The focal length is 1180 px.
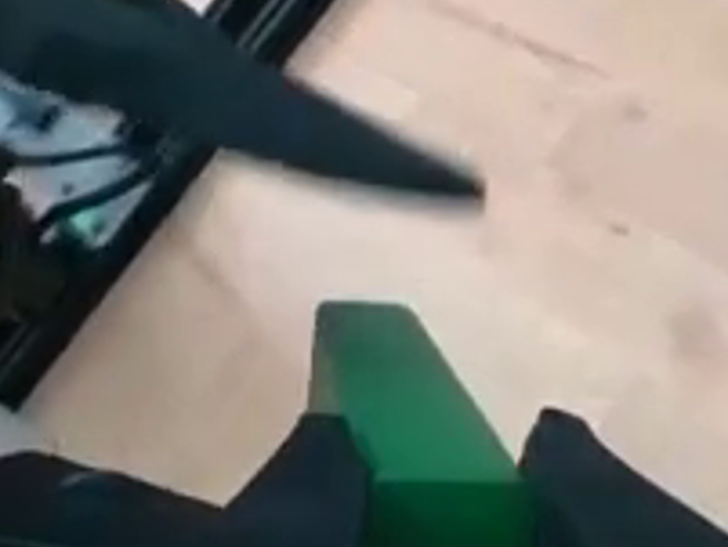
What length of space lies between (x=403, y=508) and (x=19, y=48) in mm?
75

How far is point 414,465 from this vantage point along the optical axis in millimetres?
99

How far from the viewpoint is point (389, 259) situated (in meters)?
0.53

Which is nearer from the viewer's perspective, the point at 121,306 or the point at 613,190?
the point at 613,190

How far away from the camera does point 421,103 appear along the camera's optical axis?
57.1 cm

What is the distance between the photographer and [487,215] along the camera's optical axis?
0.51 m

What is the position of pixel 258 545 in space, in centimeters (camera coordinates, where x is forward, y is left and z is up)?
(7.6, 0.7, -1.8)

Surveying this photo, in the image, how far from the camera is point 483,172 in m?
0.52

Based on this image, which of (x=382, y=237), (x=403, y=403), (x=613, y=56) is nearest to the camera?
(x=403, y=403)

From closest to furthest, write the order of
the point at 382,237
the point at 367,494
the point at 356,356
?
the point at 367,494, the point at 356,356, the point at 382,237

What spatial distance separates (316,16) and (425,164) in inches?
21.59

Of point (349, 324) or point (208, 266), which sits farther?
point (208, 266)

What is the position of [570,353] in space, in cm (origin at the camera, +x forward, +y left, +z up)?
(44.8, -7.8, -3.0)

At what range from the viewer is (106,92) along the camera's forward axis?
0.14 meters

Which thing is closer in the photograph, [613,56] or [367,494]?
[367,494]

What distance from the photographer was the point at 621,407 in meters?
0.42

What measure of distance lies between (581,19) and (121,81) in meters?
0.42

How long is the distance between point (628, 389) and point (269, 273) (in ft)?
0.72

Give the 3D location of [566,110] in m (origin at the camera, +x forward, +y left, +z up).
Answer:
(0.509, -0.088, 0.071)

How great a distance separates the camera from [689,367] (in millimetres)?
414

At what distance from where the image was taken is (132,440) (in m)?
0.59

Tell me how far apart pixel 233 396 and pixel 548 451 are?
0.47 metres

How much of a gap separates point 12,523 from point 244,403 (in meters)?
0.41
